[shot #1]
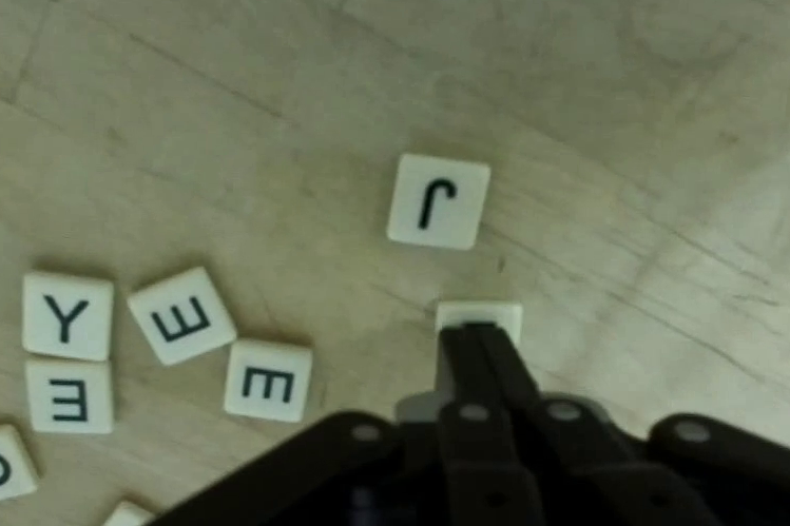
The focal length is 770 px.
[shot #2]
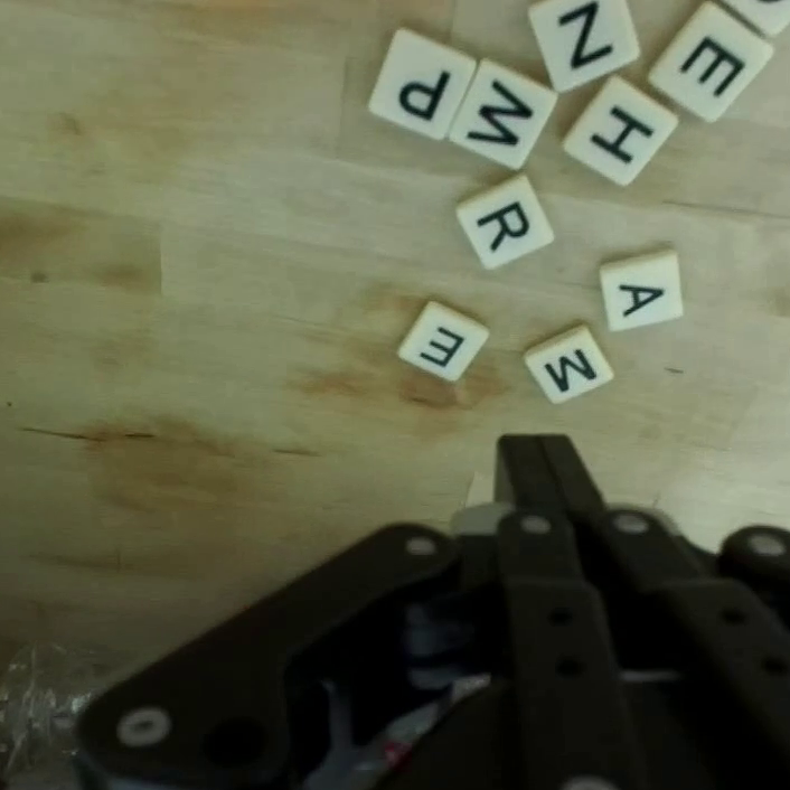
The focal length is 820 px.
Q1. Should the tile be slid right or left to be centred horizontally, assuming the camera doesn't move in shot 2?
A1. left

